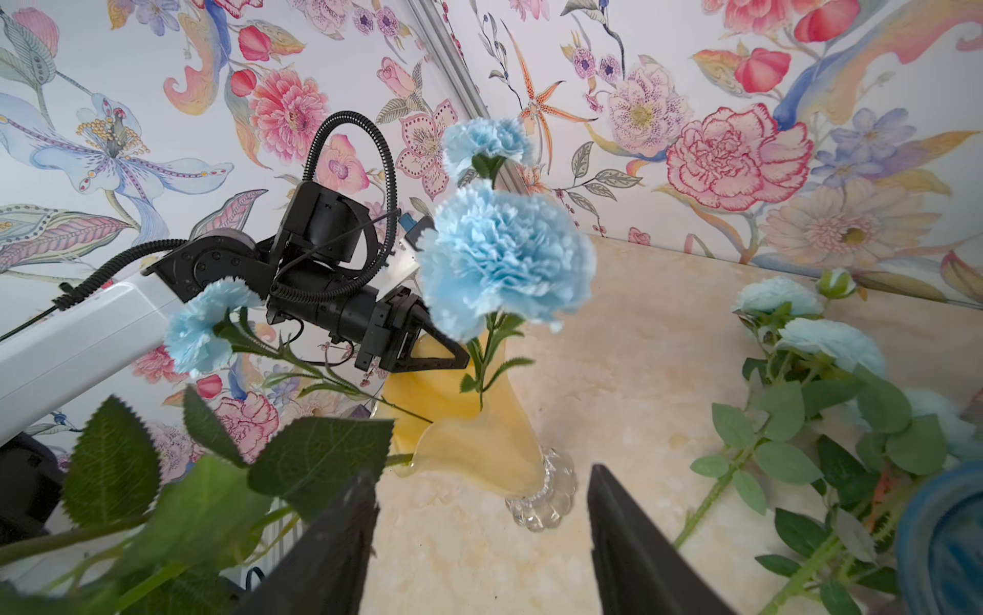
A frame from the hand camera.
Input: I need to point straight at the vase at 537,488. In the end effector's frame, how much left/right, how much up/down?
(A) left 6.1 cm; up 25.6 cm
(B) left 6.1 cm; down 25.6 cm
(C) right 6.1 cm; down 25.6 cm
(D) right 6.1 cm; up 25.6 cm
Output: (C)
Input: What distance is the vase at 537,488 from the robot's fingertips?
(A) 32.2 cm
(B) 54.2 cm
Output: (A)
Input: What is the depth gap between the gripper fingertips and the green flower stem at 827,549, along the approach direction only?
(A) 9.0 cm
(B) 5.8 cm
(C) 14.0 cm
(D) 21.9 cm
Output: (A)
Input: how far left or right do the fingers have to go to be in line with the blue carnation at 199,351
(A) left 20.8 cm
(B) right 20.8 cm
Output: (A)
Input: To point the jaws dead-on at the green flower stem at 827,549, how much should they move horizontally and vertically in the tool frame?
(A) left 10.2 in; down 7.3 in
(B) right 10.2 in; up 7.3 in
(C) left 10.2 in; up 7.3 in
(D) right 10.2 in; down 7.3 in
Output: (D)
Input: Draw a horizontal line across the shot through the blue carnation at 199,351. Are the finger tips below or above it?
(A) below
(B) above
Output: (A)
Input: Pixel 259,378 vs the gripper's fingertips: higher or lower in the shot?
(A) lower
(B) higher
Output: (B)
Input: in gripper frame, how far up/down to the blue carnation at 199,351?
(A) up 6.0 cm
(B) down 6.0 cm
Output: (B)
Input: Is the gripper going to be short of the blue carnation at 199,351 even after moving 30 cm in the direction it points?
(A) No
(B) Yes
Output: (A)
